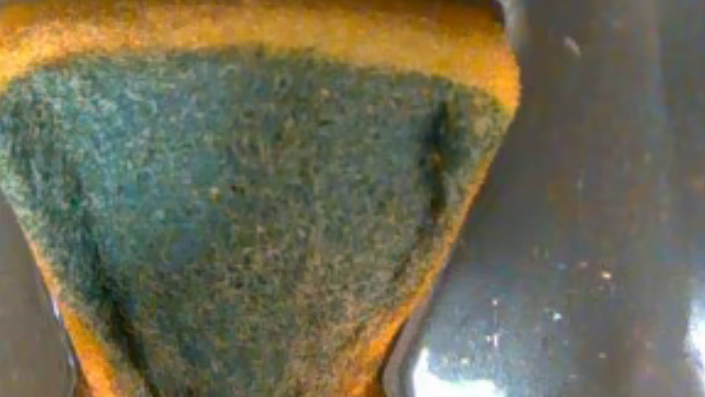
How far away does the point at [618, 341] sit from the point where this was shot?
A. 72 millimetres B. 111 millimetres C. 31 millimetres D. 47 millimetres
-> B
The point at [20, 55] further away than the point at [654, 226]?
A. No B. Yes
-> A
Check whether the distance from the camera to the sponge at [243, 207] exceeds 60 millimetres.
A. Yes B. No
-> A
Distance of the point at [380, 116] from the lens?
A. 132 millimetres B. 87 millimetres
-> B
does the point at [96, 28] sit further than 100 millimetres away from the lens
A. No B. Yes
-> A
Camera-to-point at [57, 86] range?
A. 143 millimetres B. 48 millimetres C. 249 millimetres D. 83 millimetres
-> D
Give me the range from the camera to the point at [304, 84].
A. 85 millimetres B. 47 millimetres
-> A
